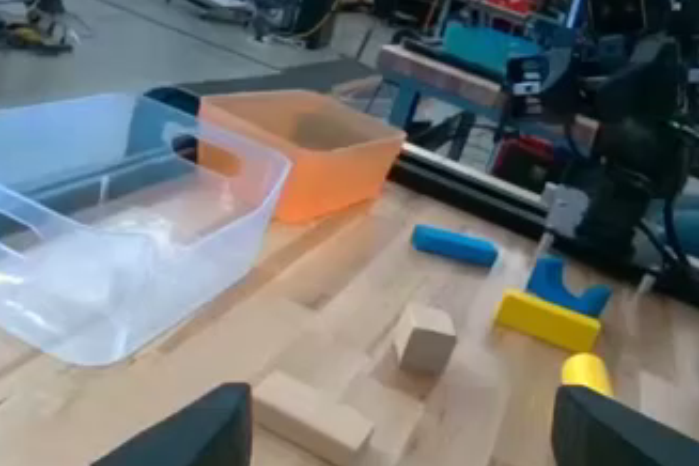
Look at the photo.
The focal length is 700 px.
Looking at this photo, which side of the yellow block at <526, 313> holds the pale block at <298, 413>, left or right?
left
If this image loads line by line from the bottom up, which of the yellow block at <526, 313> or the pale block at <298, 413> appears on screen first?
the pale block
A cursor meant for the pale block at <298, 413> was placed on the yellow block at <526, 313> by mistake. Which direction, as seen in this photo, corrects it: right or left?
left
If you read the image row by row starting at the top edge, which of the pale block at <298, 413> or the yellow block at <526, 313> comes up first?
the yellow block
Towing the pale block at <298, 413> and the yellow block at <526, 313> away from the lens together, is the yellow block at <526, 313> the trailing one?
no
